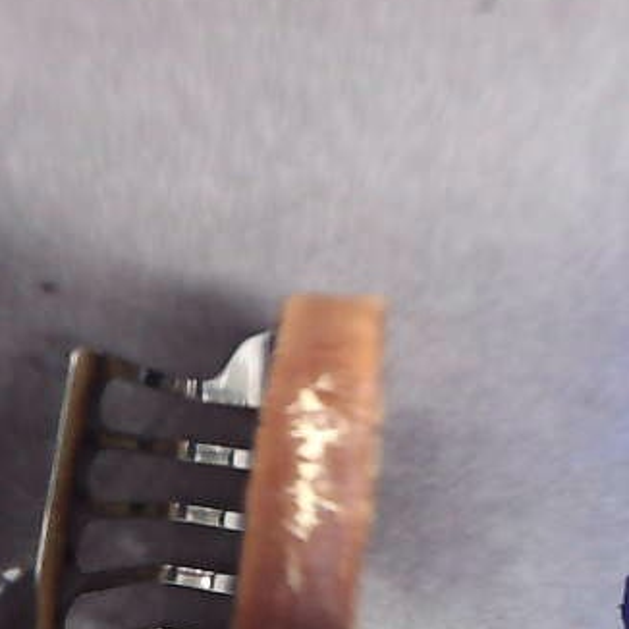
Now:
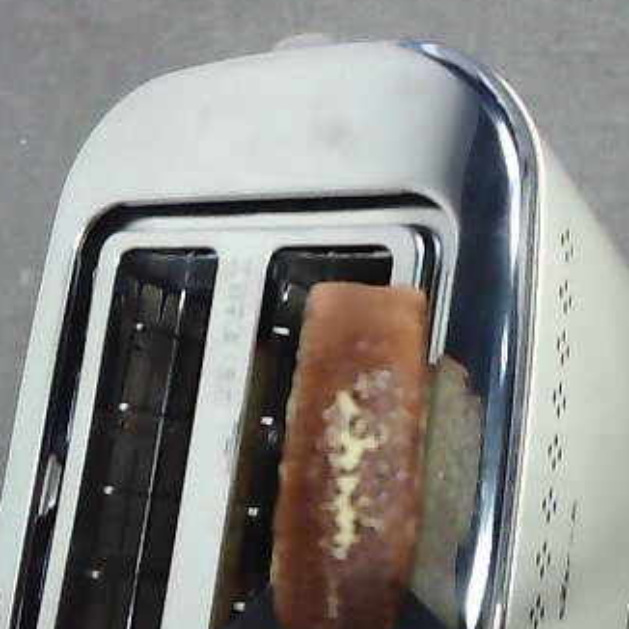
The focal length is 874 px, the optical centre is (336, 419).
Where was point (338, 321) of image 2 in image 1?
moved
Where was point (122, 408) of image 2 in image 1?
out of view
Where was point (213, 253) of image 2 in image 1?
out of view
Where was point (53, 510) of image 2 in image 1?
out of view
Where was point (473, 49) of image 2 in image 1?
out of view
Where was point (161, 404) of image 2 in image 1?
out of view
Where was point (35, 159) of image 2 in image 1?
out of view
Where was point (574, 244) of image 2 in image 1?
out of view
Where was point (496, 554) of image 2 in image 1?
out of view
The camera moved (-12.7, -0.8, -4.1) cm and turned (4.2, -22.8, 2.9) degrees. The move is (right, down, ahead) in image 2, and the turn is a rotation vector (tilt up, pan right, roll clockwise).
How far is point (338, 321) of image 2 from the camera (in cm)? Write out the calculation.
Match in image 1: it moved, so can't triangulate
Estimated depth ≈ 11.1 cm
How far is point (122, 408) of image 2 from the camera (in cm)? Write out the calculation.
Match in image 1: out of view, so can't triangulate
Estimated depth ≈ 26.6 cm
